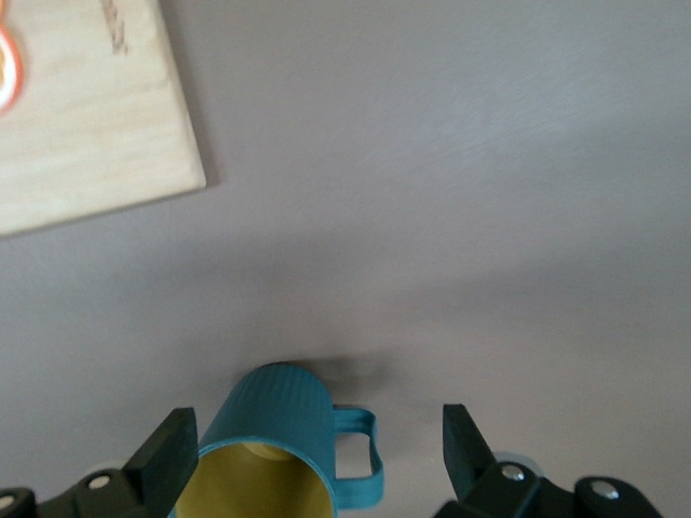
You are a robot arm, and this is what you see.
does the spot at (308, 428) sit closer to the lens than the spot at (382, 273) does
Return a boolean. true
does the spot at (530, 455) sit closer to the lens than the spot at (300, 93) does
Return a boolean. false
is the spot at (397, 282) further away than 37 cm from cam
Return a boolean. false
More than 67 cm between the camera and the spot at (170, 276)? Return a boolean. false
